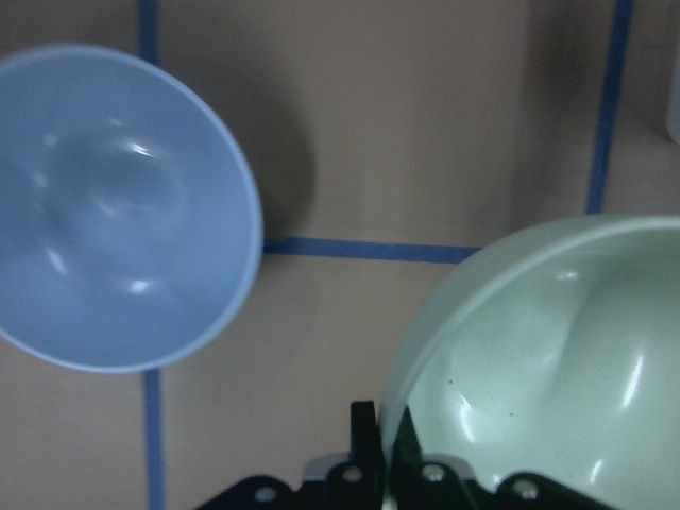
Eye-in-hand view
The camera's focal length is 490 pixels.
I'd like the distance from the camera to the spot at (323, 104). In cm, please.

25.8 centimetres

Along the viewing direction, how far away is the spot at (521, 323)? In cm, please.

17.7 centimetres

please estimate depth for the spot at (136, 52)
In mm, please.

248 millimetres

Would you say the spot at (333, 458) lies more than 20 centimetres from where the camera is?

No

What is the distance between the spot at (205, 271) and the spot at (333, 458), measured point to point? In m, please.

0.164 metres

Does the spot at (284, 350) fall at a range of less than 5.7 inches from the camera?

No

